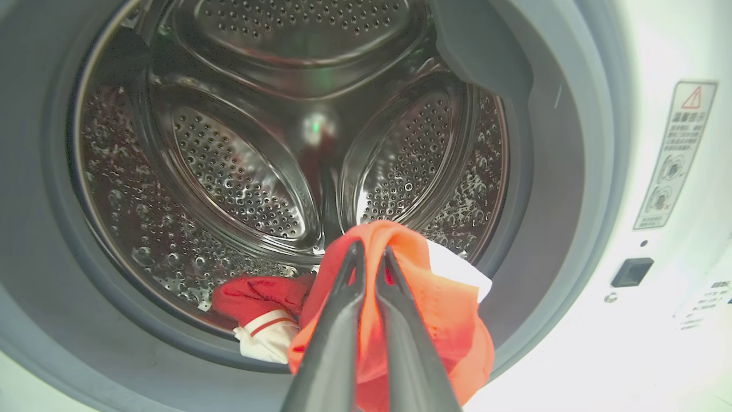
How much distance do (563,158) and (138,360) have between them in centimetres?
28.6

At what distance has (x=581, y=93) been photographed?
0.122 metres

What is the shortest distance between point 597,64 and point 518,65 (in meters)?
0.032

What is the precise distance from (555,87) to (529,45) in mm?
23

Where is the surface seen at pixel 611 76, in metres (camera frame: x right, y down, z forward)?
(0.108, -0.064, 0.120)

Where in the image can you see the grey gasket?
(549,229)

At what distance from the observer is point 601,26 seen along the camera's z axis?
0.109 m

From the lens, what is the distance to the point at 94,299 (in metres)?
0.179

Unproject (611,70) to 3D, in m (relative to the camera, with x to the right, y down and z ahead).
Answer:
(0.108, -0.066, 0.118)

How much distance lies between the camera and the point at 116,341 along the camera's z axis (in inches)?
6.89

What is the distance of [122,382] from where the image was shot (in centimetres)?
16.5

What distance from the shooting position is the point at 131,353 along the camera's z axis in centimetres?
17.8

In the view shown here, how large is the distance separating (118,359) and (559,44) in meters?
0.294

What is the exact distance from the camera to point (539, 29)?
10.8cm

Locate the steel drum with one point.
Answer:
(240, 166)

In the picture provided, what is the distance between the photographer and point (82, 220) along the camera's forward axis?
19.8 centimetres
